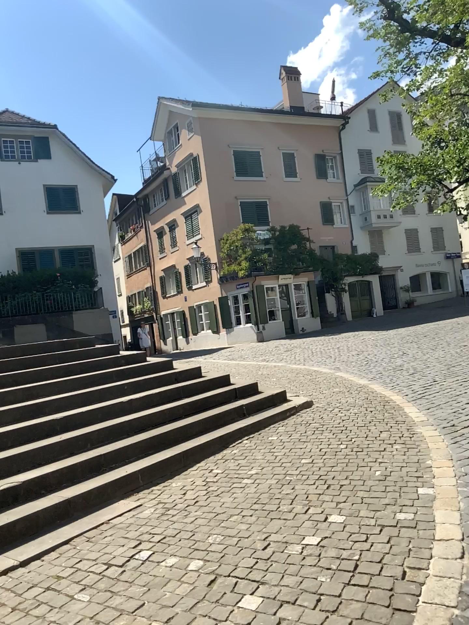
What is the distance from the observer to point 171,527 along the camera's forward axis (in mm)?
3391

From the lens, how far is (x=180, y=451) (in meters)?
4.96

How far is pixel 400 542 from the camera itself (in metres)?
2.85

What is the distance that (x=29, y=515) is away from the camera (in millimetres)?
3689

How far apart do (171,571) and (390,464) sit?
2.07 metres

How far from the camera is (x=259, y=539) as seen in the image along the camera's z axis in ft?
10.1

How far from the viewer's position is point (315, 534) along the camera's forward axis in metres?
3.05

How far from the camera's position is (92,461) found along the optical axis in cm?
456

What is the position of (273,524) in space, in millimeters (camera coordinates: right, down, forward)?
(239, 1341, 3260)

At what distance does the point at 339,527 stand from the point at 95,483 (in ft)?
6.92

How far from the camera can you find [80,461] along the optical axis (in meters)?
4.50

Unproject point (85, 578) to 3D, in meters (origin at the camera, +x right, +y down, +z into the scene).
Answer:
(-0.83, 1.48, 2.87)

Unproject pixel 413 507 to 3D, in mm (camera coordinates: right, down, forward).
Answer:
(1110, 1234, 3258)

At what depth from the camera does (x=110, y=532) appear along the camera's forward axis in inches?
136
